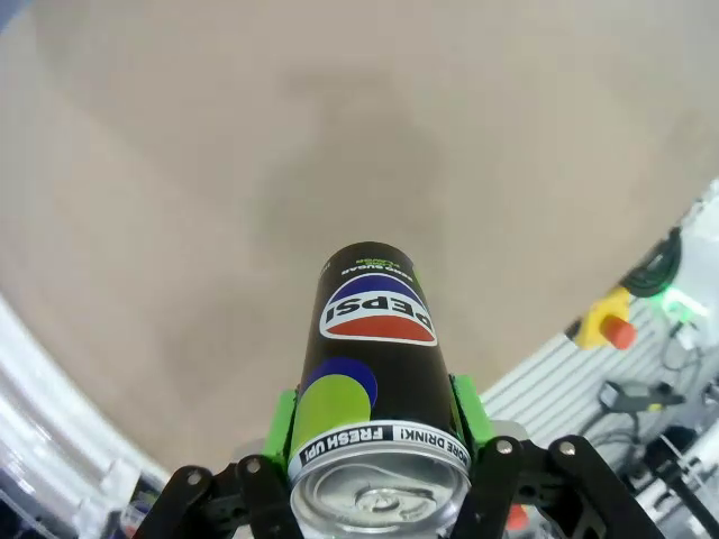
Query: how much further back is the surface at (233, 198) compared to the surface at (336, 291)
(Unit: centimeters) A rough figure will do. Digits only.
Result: 14
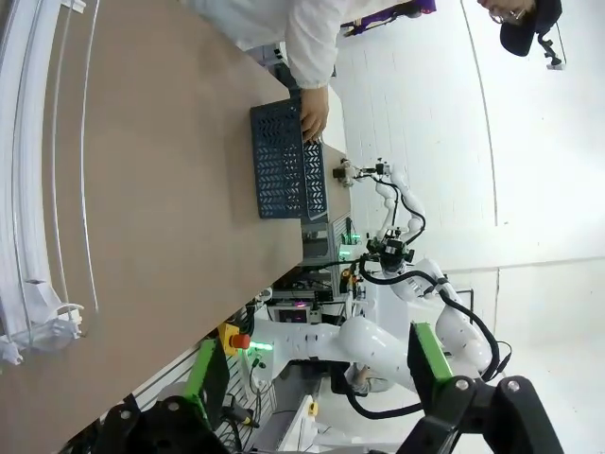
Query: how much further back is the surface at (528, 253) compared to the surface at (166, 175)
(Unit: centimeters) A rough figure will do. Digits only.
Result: 315
